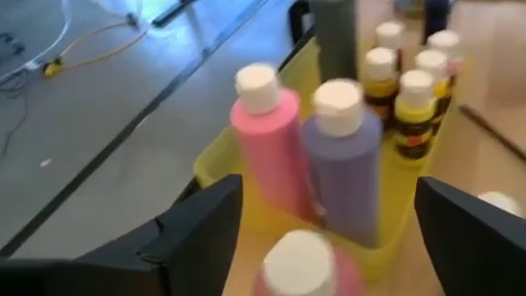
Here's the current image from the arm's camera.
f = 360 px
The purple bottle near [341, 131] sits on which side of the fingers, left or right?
Right.
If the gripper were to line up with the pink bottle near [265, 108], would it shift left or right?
Left.
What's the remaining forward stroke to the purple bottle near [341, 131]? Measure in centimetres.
~9.9 cm.
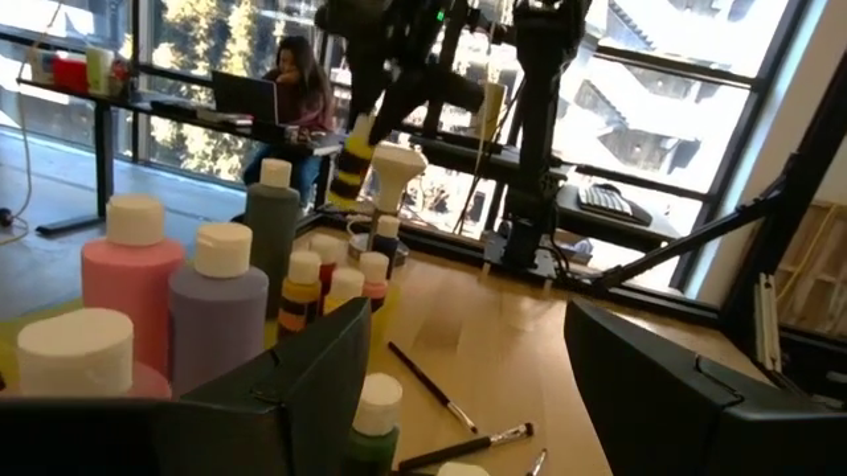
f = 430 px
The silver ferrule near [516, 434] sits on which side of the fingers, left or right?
Right.
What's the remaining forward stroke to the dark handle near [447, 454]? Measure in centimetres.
~15.4 cm.
